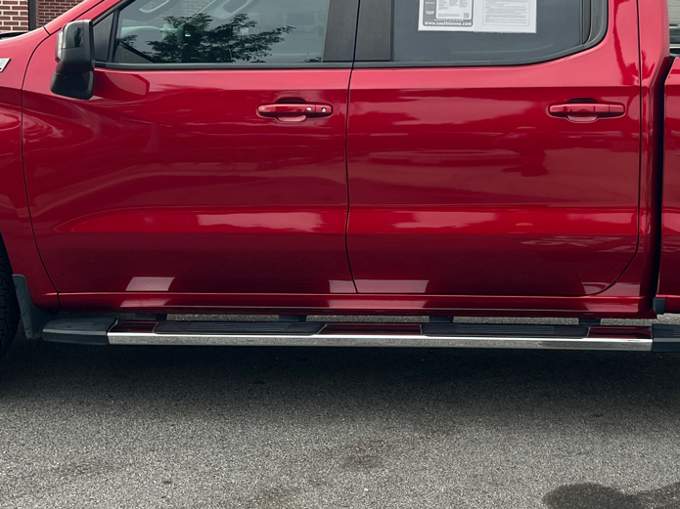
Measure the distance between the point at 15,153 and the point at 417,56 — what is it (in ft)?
5.25

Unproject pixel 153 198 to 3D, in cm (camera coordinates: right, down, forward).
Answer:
(-71, -22, 422)

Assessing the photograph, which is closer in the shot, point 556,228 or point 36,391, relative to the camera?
point 556,228

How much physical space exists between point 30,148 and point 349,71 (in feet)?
4.17

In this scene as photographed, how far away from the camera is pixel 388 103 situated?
4.01 metres

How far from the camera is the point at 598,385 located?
4.73 meters

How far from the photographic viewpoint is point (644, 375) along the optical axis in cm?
488

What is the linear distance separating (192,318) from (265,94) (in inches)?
65.4

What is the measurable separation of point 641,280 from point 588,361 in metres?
1.16

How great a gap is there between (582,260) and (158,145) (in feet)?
5.51

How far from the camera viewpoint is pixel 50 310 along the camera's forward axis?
4.55 metres

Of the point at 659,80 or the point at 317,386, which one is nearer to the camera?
the point at 659,80

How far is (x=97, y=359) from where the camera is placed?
5.29 meters

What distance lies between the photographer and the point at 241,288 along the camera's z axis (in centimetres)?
431

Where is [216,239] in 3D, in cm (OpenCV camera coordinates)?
(-47, -6, 421)

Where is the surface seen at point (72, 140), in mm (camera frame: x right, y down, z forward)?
(-1018, -446, 4243)

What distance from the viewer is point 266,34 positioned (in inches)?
165

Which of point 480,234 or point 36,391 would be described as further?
point 36,391

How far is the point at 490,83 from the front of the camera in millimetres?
3964

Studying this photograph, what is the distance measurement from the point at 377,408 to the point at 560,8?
178cm

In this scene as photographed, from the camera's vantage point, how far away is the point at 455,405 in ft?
14.7
